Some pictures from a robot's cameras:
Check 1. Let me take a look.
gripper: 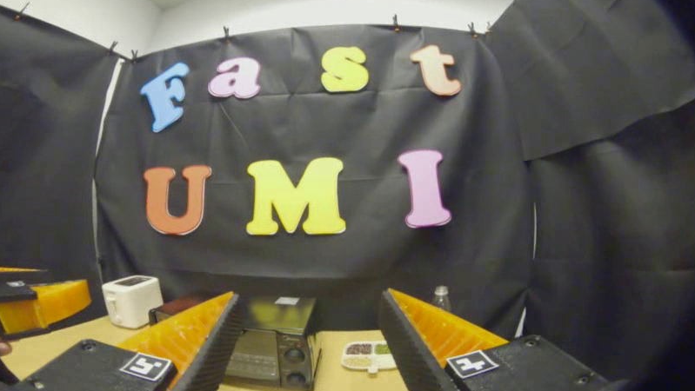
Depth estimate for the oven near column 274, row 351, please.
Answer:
Approx. 17in.
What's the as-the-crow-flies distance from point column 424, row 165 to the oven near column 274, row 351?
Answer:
Approx. 33in.
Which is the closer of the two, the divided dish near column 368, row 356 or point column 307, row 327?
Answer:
Point column 307, row 327.
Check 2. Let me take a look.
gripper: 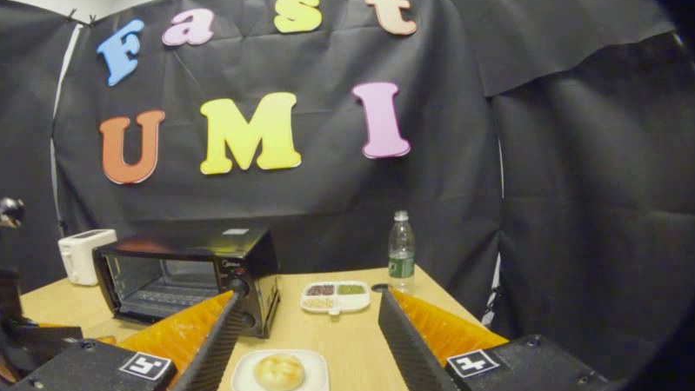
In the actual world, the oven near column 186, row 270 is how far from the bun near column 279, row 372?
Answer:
Approx. 17in.
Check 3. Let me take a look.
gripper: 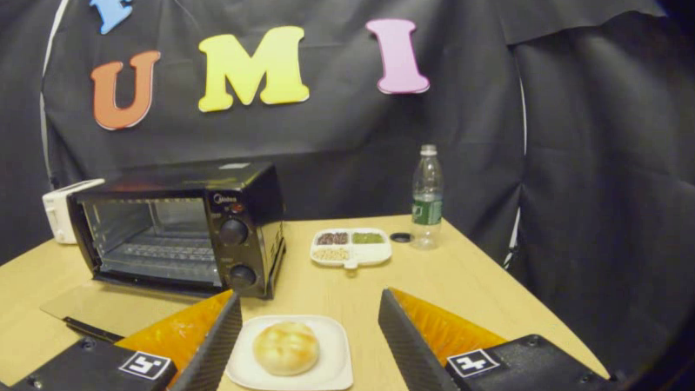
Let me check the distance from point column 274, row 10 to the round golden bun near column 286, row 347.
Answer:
Approx. 40in.
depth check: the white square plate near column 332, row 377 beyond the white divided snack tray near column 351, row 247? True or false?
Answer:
False.
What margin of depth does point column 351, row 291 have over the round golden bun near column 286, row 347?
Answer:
Approx. 8in.
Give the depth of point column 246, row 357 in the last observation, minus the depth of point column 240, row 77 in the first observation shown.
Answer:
-31in.
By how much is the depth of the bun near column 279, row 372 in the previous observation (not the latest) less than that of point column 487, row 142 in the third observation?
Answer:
22in.
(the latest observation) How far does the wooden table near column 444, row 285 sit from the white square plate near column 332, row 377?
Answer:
Approx. 10in.
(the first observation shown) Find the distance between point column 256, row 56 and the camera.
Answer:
Approx. 42in.
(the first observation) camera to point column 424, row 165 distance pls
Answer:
Approx. 39in.
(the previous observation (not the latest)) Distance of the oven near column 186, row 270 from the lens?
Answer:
Approx. 23in.
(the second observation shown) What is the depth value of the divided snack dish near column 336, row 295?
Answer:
Approx. 24in.
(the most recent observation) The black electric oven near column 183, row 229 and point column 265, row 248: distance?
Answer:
Approx. 10in.
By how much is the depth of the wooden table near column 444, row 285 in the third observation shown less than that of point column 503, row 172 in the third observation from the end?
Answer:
22in.
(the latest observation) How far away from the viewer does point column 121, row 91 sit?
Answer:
Approx. 26in.
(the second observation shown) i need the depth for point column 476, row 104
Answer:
Approx. 37in.
